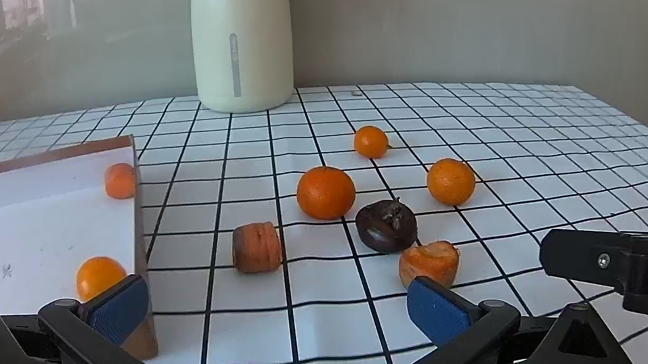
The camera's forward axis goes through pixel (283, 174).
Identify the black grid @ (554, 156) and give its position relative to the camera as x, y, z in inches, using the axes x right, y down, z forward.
12.1, -1.2, 14.3
